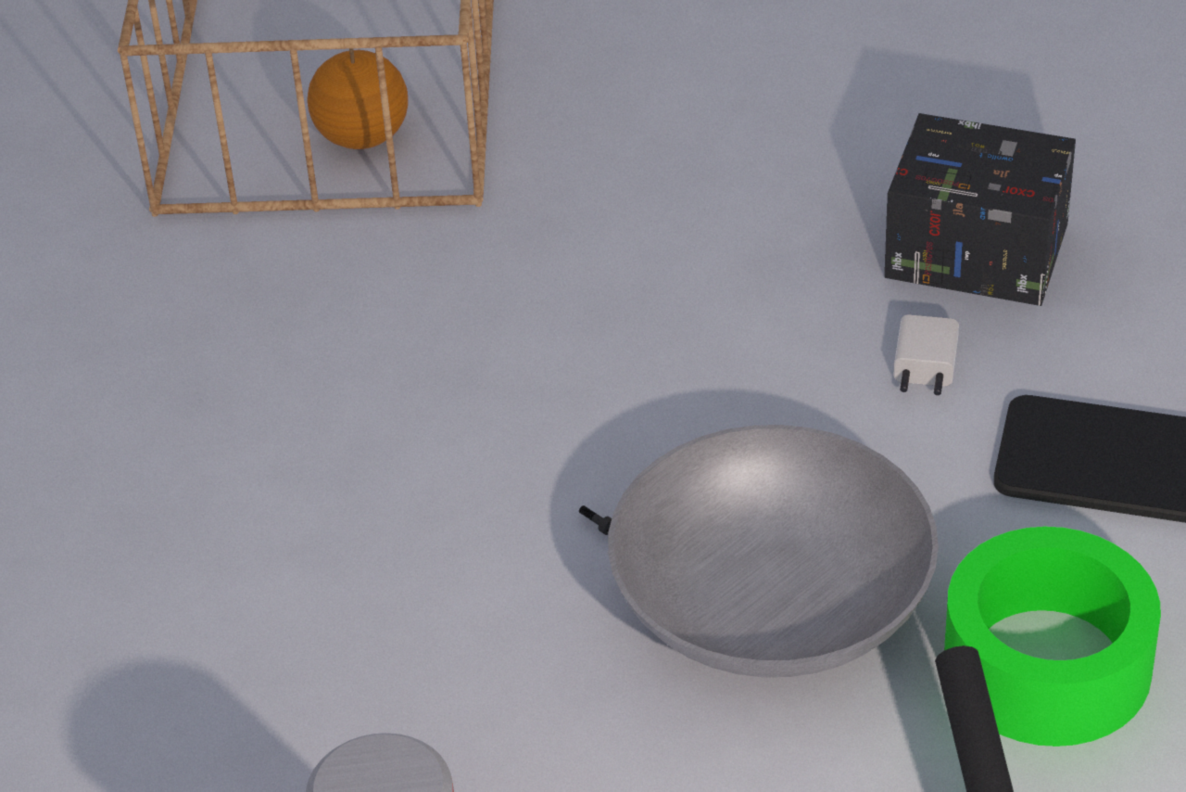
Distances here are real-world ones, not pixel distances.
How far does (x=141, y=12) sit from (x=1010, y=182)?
0.625 meters

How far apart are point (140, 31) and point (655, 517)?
18.35 inches

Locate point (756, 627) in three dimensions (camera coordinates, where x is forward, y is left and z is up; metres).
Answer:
(1.460, -0.085, -0.121)

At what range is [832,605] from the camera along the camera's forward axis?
146.9cm

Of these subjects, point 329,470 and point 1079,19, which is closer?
point 329,470

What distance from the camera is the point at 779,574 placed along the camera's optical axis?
4.878 feet

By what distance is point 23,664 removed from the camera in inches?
57.86

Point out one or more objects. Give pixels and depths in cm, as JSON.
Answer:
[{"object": "box", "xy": [978, 209], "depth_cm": 160.1}, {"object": "bolt", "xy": [597, 519], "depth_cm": 151.8}]

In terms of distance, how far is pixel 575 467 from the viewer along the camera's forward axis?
5.108ft

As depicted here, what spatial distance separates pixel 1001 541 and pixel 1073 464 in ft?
0.373

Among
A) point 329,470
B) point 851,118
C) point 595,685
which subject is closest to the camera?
point 595,685

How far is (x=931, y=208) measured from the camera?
5.287 ft

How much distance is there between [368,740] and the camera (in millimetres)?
1265

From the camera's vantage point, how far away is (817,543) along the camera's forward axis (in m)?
1.501

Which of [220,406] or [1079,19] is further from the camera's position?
[1079,19]

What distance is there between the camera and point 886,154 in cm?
174.4

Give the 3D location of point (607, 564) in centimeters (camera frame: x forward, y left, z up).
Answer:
(150.3, -0.8, -9.0)

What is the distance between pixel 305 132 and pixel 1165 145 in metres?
0.531
